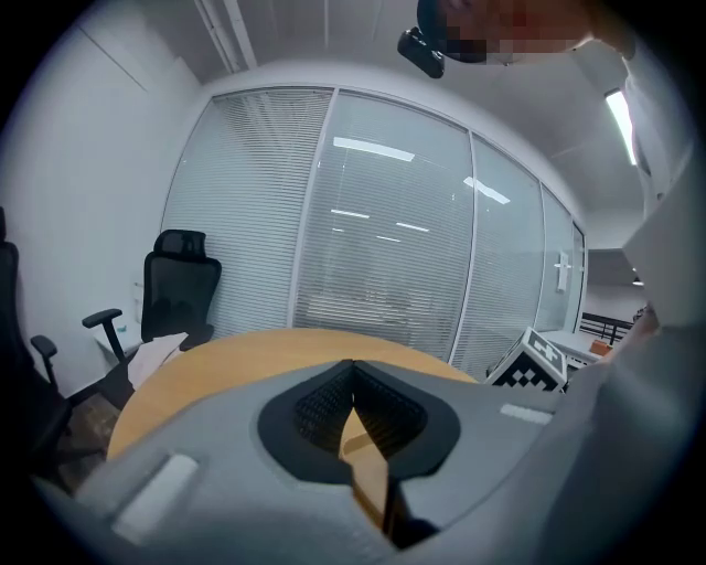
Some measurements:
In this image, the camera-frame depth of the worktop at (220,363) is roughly 38 cm.
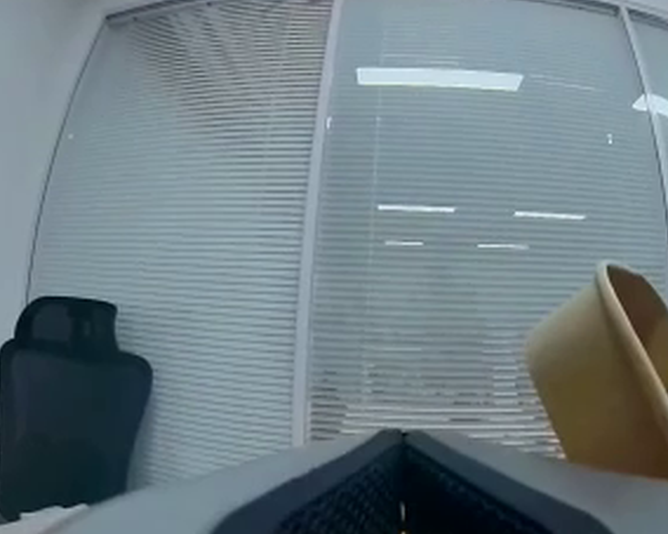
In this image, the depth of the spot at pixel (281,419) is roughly 97 cm.
